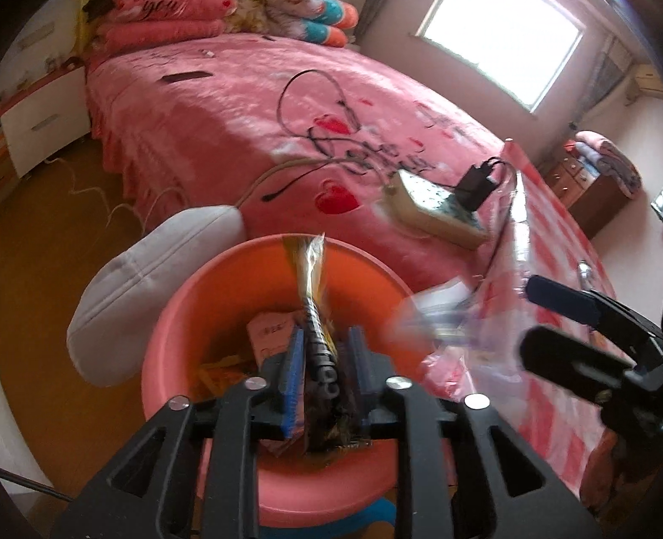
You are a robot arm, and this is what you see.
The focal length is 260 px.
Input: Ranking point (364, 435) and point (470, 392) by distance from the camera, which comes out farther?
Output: point (470, 392)
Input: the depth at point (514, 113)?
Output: 166.8 cm
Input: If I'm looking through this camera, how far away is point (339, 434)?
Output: 8.5 cm
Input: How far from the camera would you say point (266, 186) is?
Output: 30.7 cm
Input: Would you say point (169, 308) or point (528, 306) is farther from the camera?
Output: point (528, 306)
